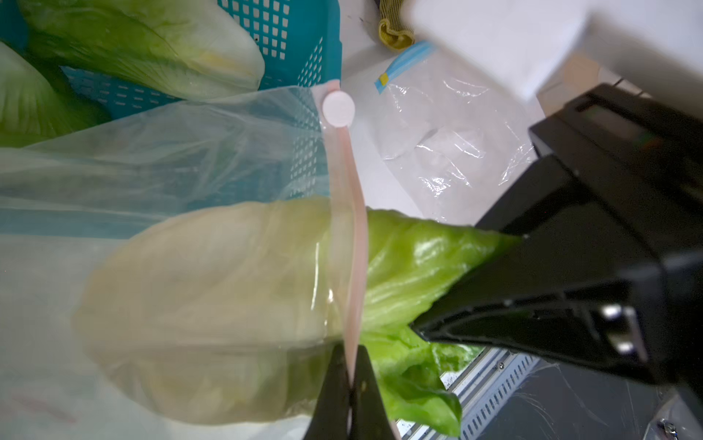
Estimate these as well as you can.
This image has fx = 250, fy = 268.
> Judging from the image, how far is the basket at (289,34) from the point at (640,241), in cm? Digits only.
34.7
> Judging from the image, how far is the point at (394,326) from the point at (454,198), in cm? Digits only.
34.0
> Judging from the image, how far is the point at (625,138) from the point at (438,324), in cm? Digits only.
9.2
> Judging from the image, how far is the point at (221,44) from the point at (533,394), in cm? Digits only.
64.8
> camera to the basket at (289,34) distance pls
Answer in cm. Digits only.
29.4
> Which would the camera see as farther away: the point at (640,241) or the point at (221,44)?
point at (221,44)
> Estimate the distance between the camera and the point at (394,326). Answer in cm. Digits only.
10.8
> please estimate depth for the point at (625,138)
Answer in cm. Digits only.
8.4
